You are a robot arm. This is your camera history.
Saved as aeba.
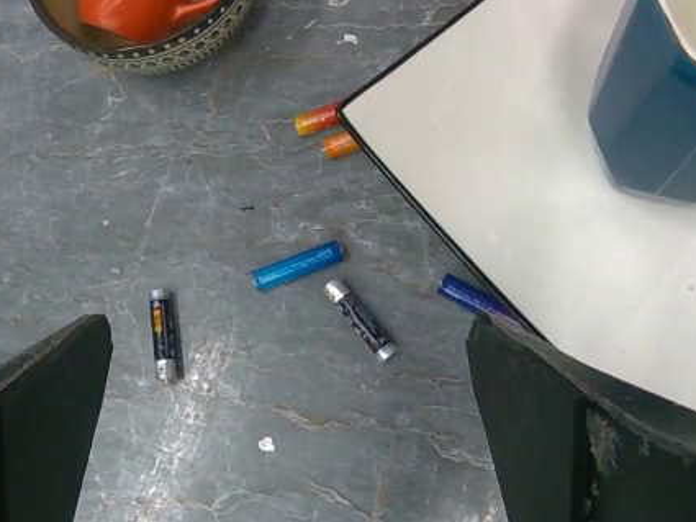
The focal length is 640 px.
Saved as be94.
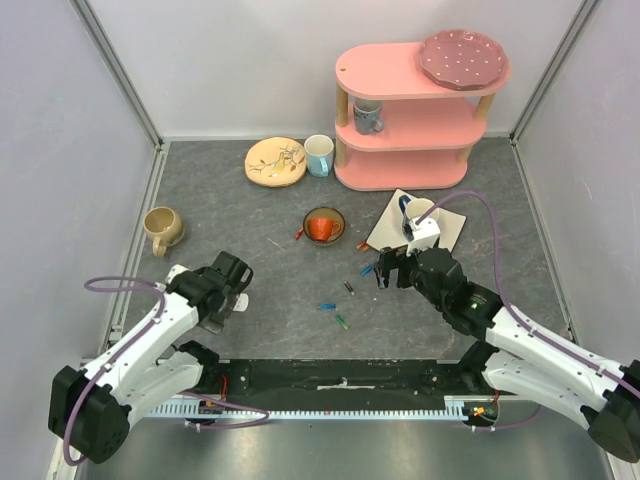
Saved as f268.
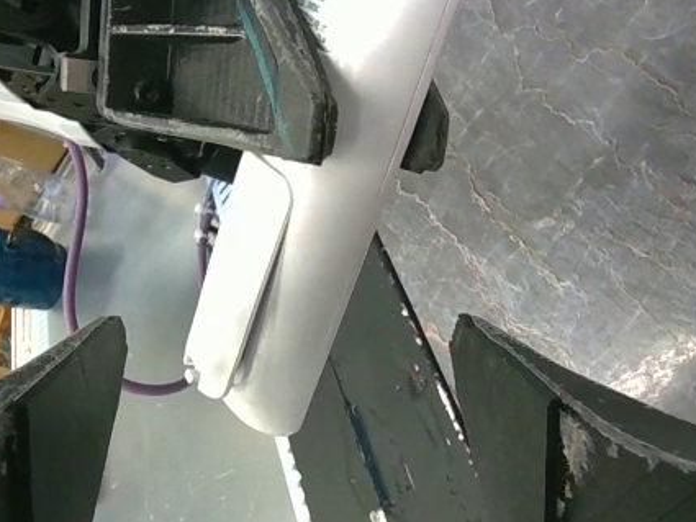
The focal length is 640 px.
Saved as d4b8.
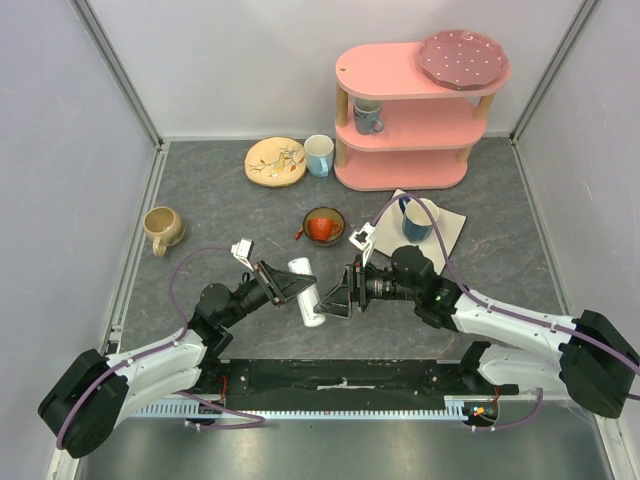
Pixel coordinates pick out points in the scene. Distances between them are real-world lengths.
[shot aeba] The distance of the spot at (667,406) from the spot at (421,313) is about 7.7 in.
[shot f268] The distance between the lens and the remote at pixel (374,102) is 4.8 in.
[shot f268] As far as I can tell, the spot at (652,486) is 2.8 in from the camera.
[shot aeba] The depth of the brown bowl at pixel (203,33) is 10.9 in.
